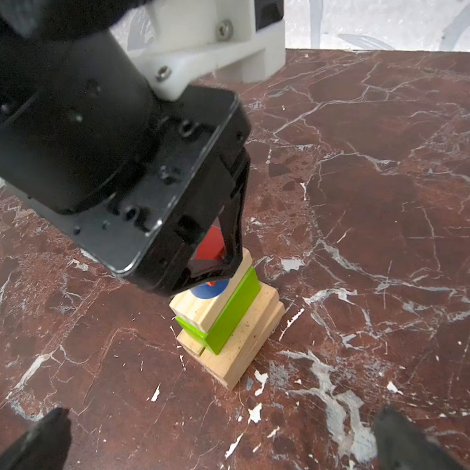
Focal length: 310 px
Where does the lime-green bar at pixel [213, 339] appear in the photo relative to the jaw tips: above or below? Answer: In the photo, the lime-green bar at pixel [213, 339] is above the jaw tips.
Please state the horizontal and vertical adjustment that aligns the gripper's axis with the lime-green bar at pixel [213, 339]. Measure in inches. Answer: It's 0.1 inches to the left and 2.4 inches down.
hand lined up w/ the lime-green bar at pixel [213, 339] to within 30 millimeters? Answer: no
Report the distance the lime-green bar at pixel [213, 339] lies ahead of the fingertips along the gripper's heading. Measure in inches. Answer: 4.0 inches from the fingertips.
